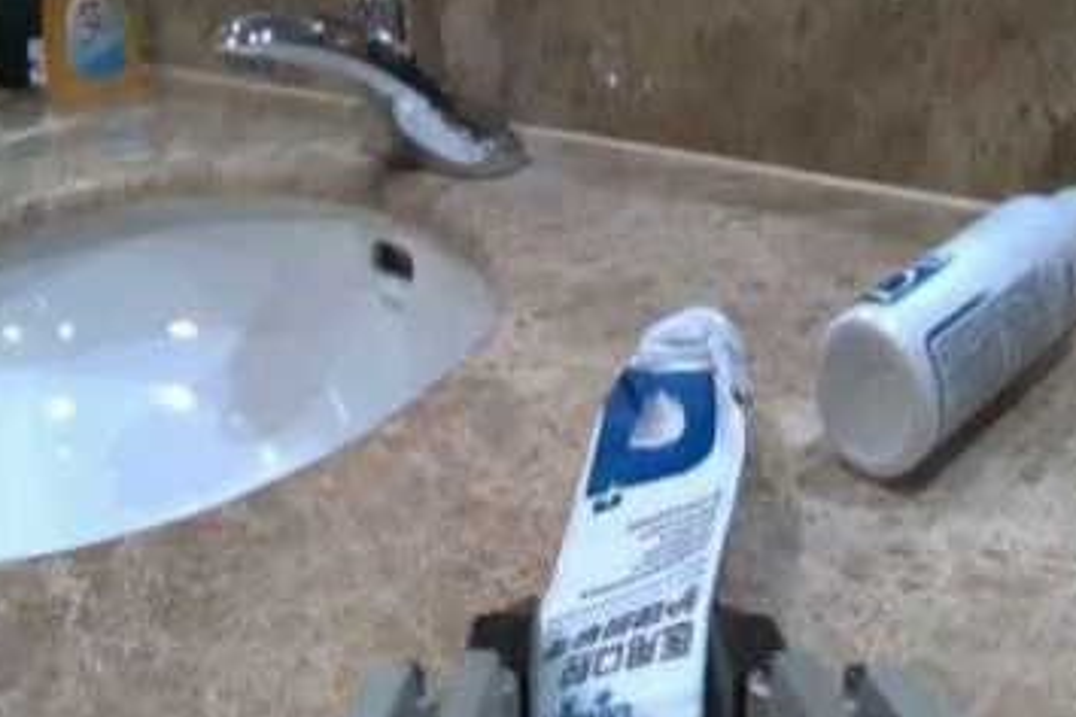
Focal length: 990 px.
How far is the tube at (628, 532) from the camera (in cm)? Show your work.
Actual span ≈ 3.4 cm
Endpoints: (573, 524), (720, 547)
Apparent span = √((720 - 573)² + (547 - 524)²) = 149 px
Distance from the camera = focal length · actual span / apparent span = 990 · 3.4 / 149 = 22.6 cm
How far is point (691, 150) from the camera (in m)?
0.57
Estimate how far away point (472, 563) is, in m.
0.28
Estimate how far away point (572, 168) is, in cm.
58.0
